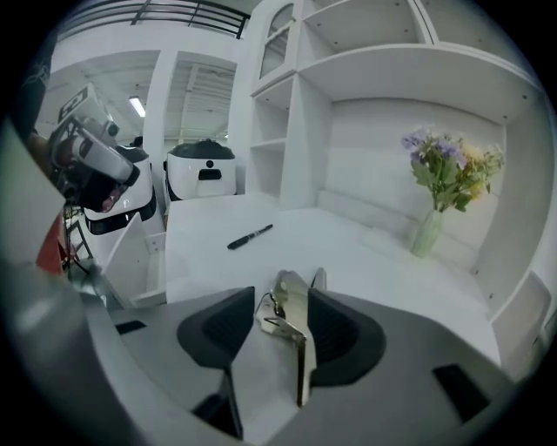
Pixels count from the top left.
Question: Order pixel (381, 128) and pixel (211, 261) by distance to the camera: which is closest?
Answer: pixel (211, 261)

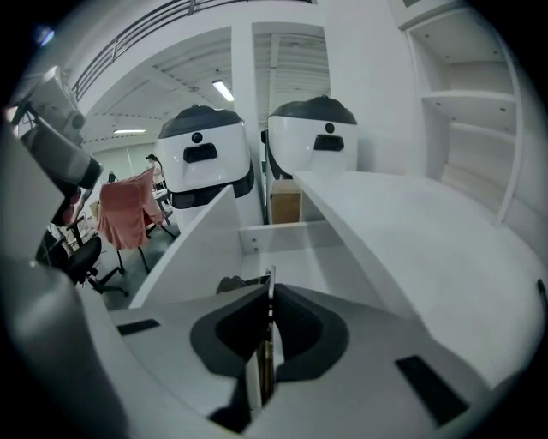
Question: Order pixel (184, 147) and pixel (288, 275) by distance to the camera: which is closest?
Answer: pixel (288, 275)

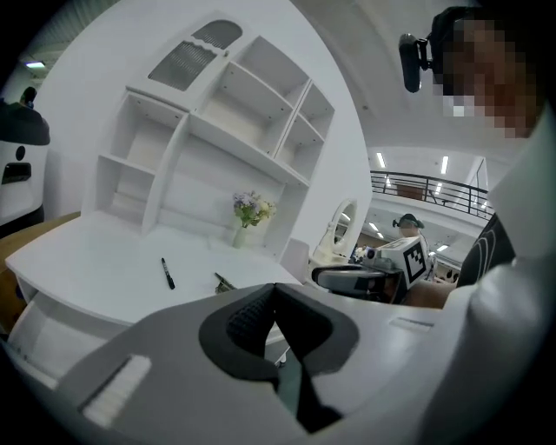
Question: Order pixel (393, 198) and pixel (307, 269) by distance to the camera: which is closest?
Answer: pixel (307, 269)

